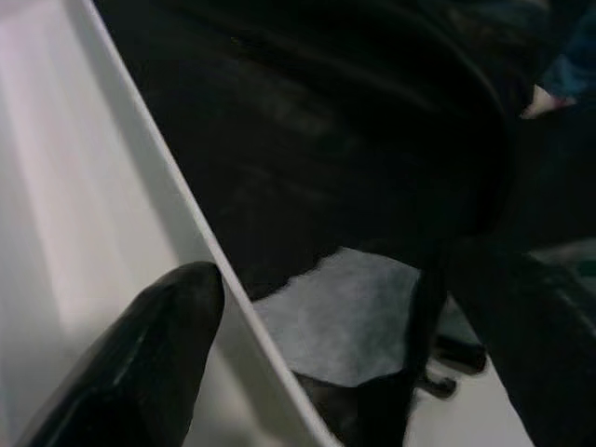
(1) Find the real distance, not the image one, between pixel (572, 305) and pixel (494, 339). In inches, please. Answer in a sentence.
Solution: The distance is about 0.8 inches.
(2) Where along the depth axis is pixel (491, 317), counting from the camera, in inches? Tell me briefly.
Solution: Roughly 3.2 inches.
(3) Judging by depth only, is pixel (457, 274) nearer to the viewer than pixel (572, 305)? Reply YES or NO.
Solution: NO
